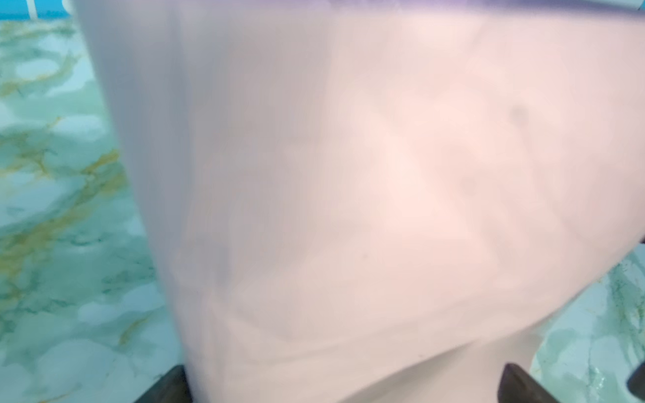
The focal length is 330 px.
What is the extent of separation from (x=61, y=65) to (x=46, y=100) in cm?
4.7

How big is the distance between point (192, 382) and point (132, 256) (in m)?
0.146

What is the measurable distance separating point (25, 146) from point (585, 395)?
0.413 m

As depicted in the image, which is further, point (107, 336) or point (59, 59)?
point (59, 59)

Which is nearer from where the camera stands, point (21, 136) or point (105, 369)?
point (105, 369)

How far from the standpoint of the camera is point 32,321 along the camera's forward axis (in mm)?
176

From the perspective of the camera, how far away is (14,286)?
0.183m

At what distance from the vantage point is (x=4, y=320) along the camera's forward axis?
0.570 ft

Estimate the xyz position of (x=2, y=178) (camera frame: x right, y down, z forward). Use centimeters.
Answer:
(-19.9, -1.4, 21.8)

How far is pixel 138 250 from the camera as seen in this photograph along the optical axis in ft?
0.689

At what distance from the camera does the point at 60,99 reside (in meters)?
0.269

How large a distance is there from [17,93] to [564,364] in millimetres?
445

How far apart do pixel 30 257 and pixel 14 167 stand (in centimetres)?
6.9

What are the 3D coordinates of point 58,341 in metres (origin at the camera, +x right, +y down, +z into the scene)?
(-0.130, 0.065, 0.173)

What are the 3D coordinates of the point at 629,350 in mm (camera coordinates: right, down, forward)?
(241, 110, 251)

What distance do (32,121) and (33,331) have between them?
15.2 cm

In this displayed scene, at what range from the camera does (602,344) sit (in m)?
0.248

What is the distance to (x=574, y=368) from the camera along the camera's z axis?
0.754 ft

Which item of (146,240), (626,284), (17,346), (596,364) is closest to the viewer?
(17,346)

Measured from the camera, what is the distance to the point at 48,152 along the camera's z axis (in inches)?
9.33

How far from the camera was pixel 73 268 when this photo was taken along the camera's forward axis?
195 millimetres

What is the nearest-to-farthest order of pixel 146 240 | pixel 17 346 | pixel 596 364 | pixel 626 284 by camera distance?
pixel 17 346 < pixel 146 240 < pixel 596 364 < pixel 626 284

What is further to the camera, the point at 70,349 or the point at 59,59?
the point at 59,59
